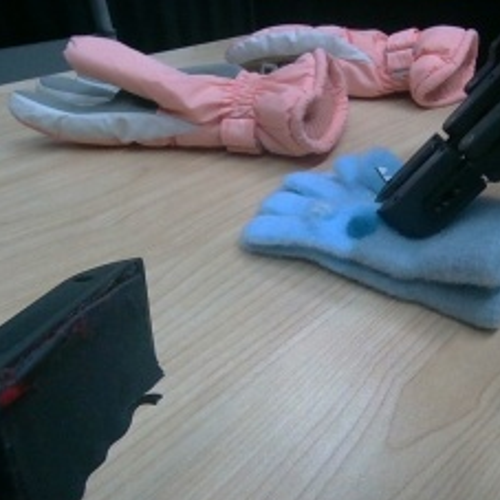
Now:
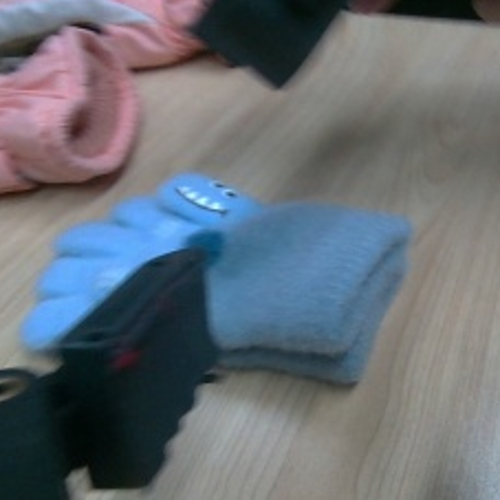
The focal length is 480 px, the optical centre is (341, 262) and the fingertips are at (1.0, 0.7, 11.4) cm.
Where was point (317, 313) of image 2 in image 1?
[481, 248]
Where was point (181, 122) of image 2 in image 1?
[375, 137]
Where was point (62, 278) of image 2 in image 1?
[282, 203]
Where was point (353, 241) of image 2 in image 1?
out of view
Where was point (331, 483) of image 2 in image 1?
[459, 390]
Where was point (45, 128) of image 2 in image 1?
[292, 106]
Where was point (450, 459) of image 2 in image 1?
out of view
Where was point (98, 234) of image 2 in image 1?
[316, 182]
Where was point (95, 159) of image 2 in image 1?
[314, 141]
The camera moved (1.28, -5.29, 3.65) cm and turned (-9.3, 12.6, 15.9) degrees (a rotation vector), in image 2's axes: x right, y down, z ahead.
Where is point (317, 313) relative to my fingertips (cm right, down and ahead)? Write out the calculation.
Match in image 1: (481, 248)
Lens distortion: small
With the camera's turn undone = (481, 248) rotated by (9.3, -12.6, -15.9) degrees = (355, 148)
Parallax in y = 148 − 313 = -165 px
Pixels from centre = 148 − 262 = -114 px
Depth = (focal length × move down − pixels from centre × move ahead) ÷ parallax = (480 × (-5.29) − (-114) × 3.65) ÷ (-165) = (-2539.2 − (-416.1)) ÷ (-165) = -2123.1 ÷ (-165) = 12.9 cm
Right of the camera = (x − centre x) × depth ÷ focal length = (317 − 341) × 12.9 ÷ 480 = -0.6 cm
Down from the camera = (y − centre y) × depth ÷ focal length = (313 − 262) × 12.9 ÷ 480 = 1.4 cm
From the fingertips = (right, down, depth) − fingertips = (-0.6, 1.4, 12.9) − (1.0, 0.7, 11.4) = (-1.6, 0.7, 1.5) cm
Would closing now pinch that exact spot? maybe
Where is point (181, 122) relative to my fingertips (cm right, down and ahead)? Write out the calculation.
Match in image 1: (375, 137)
Lens distortion: small
With the camera's turn undone = (375, 137) rotated by (9.3, -12.6, -15.9) degrees = (219, 57)
Parallax in y = 57 − 122 = -65 px
Pixels from centre = 57 − 262 = -205 px
Depth = (focal length × move down − pixels from centre × move ahead) ÷ parallax = (480 × (-5.29) − (-205) × 3.65) ÷ (-65) = (-2539.2 − (-748.25)) ÷ (-65) = -1790.95 ÷ (-65) = 27.6 cm
Right of the camera = (x − centre x) × depth ÷ focal length = (181 − 341) × 27.6 ÷ 480 = -9.2 cm
Down from the camera = (y − centre y) × depth ÷ focal length = (122 − 262) × 27.6 ÷ 480 = -8.1 cm
From the fingertips = (right, down, depth) − fingertips = (-9.2, -8.1, 27.6) − (1.0, 0.7, 11.4) = (-10.2, -8.8, 16.2) cm
Would closing now pinch that exact spot? no
